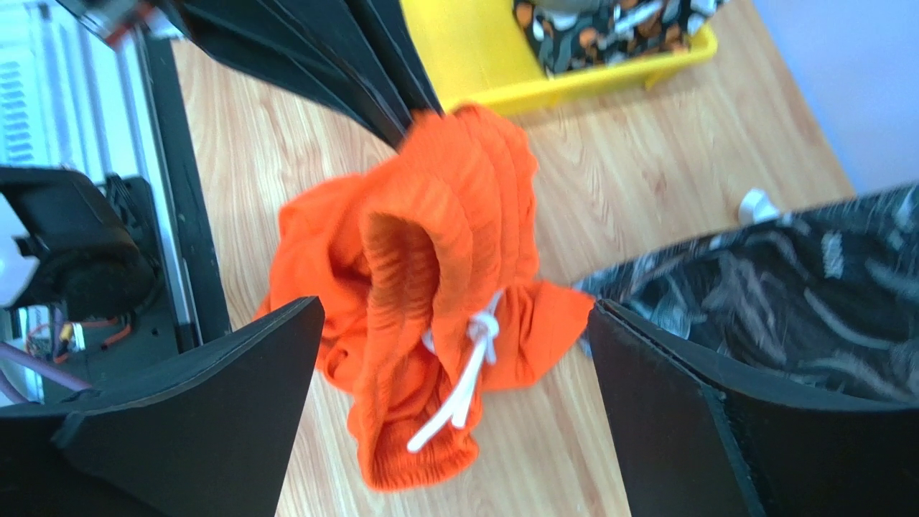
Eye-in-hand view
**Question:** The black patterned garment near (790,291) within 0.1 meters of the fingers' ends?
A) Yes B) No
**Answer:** B) No

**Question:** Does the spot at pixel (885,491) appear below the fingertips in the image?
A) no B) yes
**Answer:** B) yes

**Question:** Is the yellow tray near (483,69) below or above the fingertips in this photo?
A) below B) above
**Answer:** B) above

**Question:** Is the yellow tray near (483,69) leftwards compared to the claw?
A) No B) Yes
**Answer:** A) No

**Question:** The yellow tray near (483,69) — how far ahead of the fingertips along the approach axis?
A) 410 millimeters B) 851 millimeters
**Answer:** A) 410 millimeters

